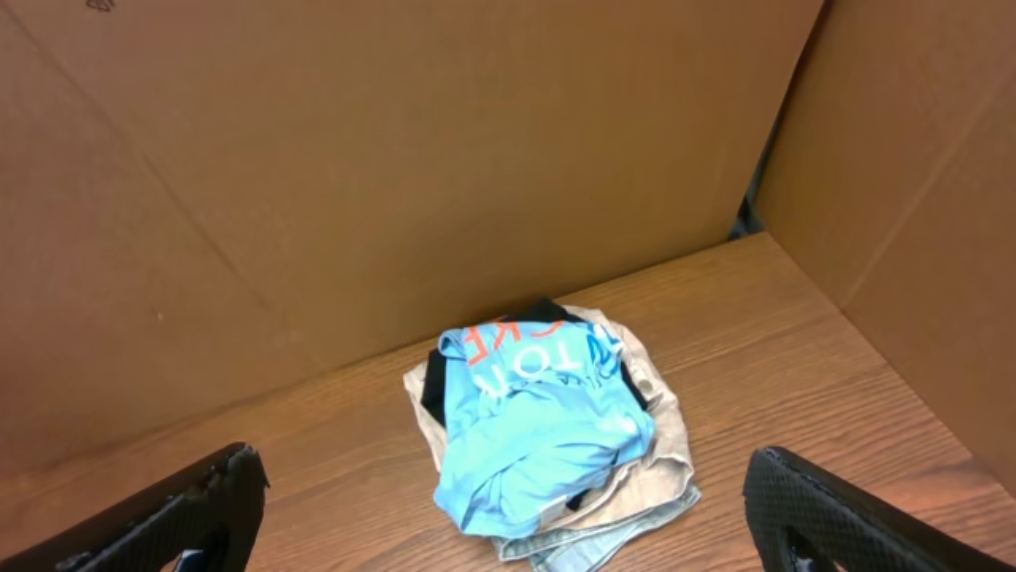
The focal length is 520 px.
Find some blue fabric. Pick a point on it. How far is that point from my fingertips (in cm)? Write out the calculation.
Where the fingertips would meet: at (502, 473), depth ≈ 9.5 cm
Blue fabric: at (548, 423), depth ≈ 49.0 cm
Ahead = object depth - fingertip depth = 49.0 - 9.5 = 39.5 cm
Right of the fingertips ≈ 4.3 cm
Down from the fingertips ≈ 9.8 cm
Straight-line distance = √(ahead² + right² + down²) = √(39.5² + 4.3² + 9.8²) = 40.9 cm
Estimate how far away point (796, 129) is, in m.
0.641
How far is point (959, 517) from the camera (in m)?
0.518
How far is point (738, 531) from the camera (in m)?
0.539
